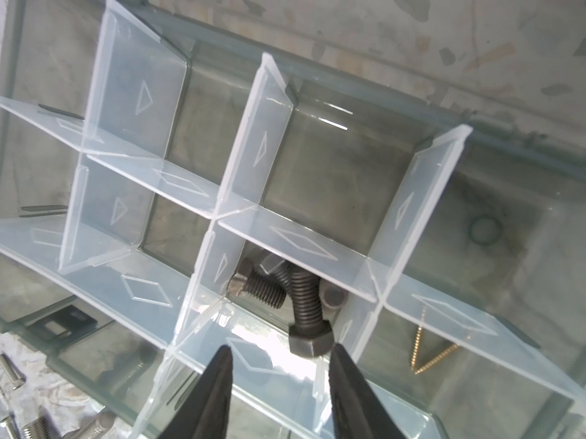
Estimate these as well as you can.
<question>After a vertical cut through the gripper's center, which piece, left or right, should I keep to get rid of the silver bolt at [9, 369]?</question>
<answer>right</answer>
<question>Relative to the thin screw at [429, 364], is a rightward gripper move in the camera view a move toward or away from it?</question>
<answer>toward</answer>
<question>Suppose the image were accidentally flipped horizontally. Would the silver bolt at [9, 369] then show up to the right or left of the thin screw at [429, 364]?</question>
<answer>right</answer>
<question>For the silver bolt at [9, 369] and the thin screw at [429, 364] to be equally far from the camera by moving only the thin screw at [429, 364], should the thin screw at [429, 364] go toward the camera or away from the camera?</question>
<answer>away from the camera</answer>
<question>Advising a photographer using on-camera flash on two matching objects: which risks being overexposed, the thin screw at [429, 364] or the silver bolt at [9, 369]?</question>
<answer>the thin screw</answer>
